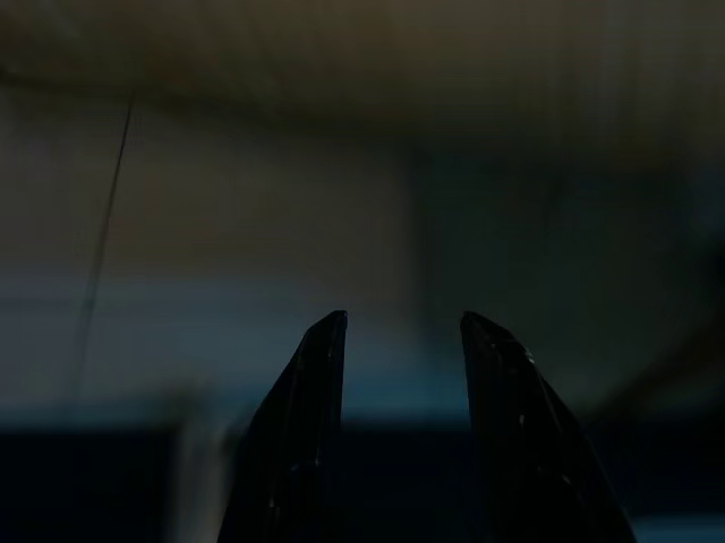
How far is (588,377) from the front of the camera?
0.876 metres

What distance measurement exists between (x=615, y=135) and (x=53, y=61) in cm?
113.3

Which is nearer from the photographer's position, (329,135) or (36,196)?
(36,196)

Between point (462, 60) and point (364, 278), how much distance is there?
0.442 meters

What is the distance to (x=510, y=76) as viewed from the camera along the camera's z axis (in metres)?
0.874

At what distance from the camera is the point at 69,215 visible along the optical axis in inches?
32.44

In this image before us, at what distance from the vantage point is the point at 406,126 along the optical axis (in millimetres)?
1001

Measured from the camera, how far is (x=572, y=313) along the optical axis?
924mm

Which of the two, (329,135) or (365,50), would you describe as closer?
(365,50)

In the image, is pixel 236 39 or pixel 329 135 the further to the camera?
pixel 329 135

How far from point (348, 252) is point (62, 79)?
65.2 centimetres

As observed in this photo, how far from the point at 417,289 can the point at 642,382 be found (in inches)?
15.67

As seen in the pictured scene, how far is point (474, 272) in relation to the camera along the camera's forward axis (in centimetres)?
92.3

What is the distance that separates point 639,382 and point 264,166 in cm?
76.5

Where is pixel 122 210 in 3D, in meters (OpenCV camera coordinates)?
(-0.445, -0.106, 0.843)

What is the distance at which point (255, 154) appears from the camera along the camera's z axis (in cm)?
93.1

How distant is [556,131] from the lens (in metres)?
1.003

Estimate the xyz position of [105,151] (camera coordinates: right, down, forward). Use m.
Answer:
(-0.495, -0.224, 0.876)

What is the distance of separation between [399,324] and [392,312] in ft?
0.080

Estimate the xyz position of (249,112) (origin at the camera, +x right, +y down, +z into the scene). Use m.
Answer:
(-0.243, -0.324, 0.961)

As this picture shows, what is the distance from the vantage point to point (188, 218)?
0.858 m
